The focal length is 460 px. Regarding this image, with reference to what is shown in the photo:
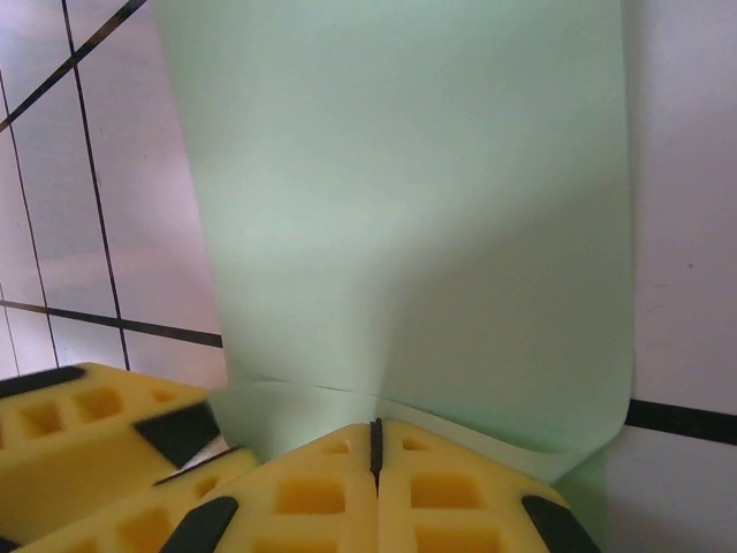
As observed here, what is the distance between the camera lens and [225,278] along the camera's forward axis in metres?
0.124

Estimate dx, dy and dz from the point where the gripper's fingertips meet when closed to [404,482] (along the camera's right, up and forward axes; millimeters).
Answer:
(3, 4, -25)

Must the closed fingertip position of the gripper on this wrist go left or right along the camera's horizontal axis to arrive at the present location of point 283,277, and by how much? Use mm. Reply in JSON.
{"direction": "left", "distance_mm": 22}

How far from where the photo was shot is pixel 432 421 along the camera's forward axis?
86 mm

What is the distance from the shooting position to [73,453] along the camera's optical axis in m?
0.104

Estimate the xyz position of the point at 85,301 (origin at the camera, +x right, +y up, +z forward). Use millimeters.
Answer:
(-126, -9, 202)

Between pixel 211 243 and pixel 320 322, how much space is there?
0.148 feet

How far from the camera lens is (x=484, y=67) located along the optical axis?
69mm

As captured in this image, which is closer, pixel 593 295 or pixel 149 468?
pixel 593 295

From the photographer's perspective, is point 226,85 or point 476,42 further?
point 226,85

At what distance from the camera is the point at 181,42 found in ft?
0.392

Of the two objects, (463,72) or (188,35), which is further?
(188,35)

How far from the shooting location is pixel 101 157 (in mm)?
165

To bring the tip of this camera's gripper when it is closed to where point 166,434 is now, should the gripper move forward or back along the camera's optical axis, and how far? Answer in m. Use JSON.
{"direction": "forward", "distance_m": 0.025}

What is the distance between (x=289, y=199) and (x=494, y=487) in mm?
70

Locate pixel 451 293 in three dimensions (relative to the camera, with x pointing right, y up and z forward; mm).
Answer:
(15, -2, 79)

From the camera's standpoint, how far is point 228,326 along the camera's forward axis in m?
0.127

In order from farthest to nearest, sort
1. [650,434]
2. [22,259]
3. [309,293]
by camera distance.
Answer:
[22,259], [309,293], [650,434]

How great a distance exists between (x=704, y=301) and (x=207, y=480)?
0.098 m

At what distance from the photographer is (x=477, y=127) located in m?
0.071

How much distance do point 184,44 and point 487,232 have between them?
98 millimetres

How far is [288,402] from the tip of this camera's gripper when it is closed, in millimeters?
30

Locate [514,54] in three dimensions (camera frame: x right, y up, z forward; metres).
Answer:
(0.021, 0.033, 0.065)

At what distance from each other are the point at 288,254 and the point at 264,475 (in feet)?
0.166

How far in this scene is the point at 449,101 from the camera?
73 mm

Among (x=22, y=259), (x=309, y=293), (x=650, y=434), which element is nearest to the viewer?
(x=650, y=434)

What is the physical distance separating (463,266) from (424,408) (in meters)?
0.029
